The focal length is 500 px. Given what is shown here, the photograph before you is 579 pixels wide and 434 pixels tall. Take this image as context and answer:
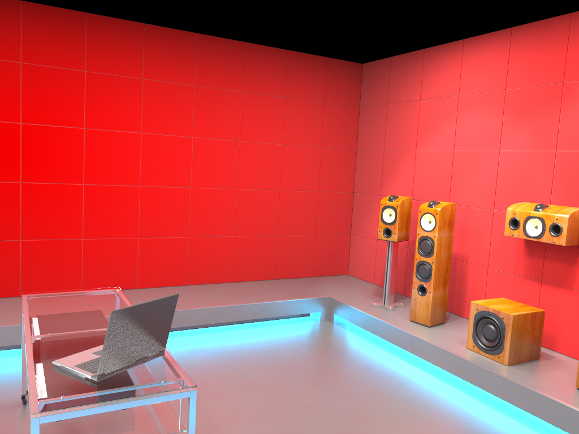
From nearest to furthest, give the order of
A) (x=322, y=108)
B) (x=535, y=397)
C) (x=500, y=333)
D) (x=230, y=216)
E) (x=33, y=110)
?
1. (x=535, y=397)
2. (x=500, y=333)
3. (x=33, y=110)
4. (x=230, y=216)
5. (x=322, y=108)

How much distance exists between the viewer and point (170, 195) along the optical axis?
492 cm

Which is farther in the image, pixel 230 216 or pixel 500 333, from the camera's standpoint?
pixel 230 216

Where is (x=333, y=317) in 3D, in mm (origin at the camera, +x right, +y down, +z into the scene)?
(437, 995, 4941)

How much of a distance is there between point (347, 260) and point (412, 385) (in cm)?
253

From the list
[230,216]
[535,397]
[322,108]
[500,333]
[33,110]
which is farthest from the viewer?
[322,108]

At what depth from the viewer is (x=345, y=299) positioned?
4931mm

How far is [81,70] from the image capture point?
174 inches

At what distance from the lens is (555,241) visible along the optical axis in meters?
3.52

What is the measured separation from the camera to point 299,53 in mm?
5418

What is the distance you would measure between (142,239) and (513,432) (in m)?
3.48

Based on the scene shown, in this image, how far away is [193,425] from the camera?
6.15 feet

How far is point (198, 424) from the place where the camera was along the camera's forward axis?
2.91 m

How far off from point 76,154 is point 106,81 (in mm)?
709

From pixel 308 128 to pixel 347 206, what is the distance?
1055mm

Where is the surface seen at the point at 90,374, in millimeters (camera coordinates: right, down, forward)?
(-737, 586, 1859)

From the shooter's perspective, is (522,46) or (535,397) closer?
(535,397)

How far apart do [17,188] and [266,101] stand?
251 centimetres

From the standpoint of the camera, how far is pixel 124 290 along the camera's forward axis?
4797 millimetres

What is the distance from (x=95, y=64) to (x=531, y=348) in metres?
4.22

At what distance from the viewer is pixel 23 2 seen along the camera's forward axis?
4.14 metres

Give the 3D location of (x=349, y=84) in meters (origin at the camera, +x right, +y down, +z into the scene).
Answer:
(0.69, -1.53, 5.77)
